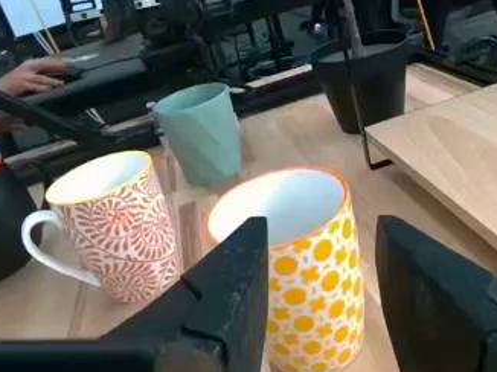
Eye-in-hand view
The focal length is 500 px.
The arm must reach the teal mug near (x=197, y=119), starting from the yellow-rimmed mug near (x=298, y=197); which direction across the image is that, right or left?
left
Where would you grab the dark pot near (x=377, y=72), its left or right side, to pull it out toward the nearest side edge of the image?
right
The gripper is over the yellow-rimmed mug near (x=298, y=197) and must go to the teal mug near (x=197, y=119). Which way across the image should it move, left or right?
left
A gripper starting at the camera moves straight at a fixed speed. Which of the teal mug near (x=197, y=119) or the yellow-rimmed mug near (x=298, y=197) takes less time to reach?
the yellow-rimmed mug
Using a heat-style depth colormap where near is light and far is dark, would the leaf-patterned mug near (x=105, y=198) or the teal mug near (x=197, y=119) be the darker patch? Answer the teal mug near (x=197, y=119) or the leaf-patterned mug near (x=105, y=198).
the teal mug
